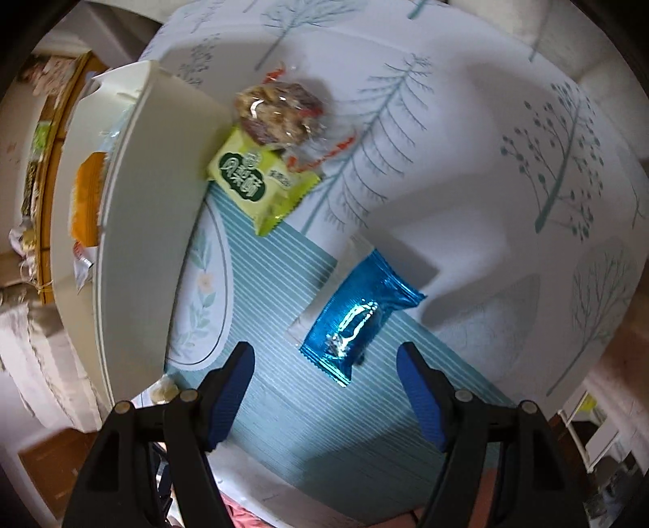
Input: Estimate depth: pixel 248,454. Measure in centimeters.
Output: 21.2 centimeters
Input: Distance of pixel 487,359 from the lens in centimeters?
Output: 12.3 centimeters
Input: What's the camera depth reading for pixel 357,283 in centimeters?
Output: 12.2 centimeters
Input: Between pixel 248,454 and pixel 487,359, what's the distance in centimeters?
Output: 24.9 centimeters
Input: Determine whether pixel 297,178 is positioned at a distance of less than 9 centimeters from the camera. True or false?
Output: false
